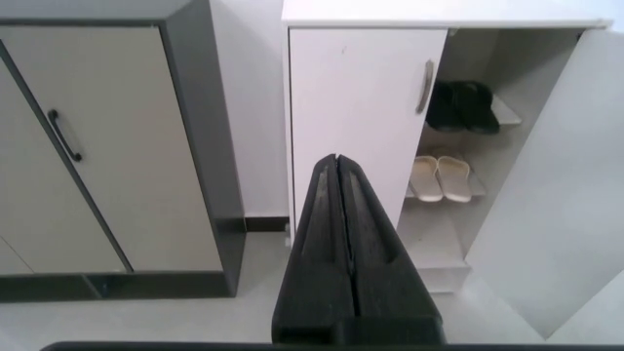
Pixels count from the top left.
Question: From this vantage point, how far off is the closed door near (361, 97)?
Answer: ~54.9 centimeters

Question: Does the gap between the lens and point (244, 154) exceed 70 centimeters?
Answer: yes

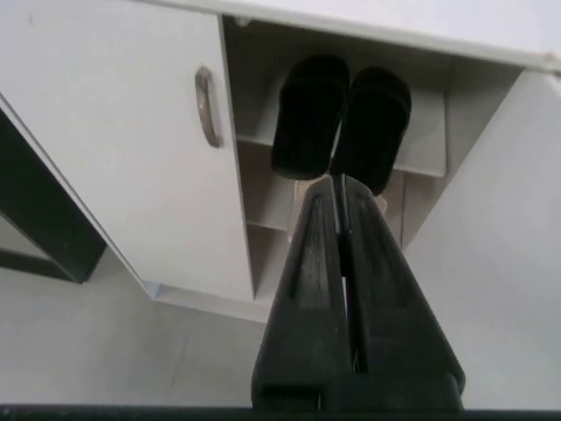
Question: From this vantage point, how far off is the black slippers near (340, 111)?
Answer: ~52.1 centimeters

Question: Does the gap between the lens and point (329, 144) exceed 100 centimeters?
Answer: no

